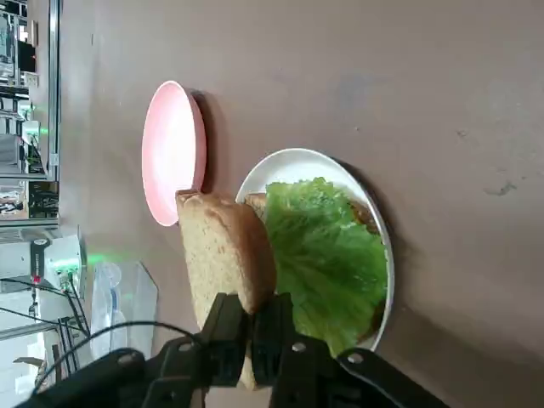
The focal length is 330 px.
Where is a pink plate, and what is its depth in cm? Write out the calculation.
Pixel: (174, 136)
Edge pixels: (173, 82), (173, 223)
Size in the image = 223 - 82 = 141 px
Actual size: about 18.9 cm
Depth = focal length * actual size / size in the image = 330 * 18.9 / 141 = 44.2 cm
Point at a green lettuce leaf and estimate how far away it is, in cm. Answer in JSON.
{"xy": [331, 265], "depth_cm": 20.9}
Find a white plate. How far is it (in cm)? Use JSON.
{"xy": [290, 165], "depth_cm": 27.8}
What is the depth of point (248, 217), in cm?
14.3
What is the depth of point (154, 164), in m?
0.523
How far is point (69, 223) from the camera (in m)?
1.446
